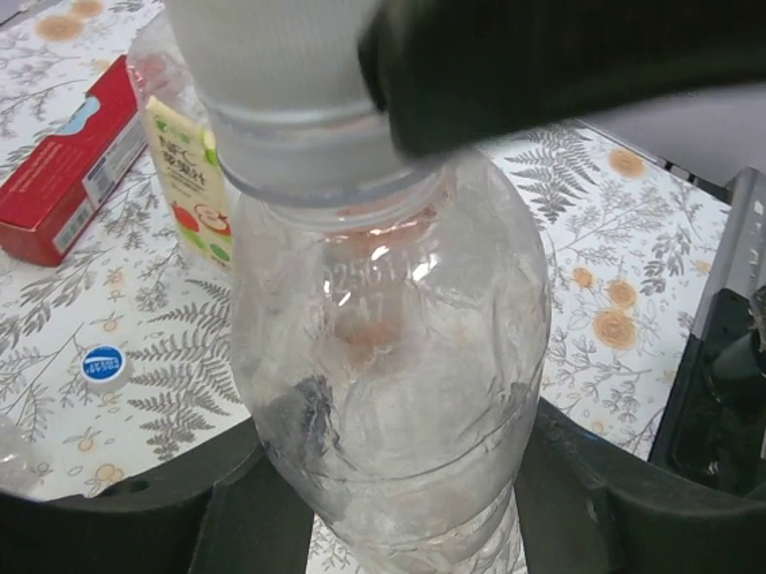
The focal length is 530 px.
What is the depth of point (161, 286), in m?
0.408
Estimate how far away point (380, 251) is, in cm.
6.8
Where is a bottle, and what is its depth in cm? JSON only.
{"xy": [394, 315], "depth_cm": 7.0}
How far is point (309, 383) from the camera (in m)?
0.075
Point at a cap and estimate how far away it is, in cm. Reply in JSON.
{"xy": [105, 369], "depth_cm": 35.5}
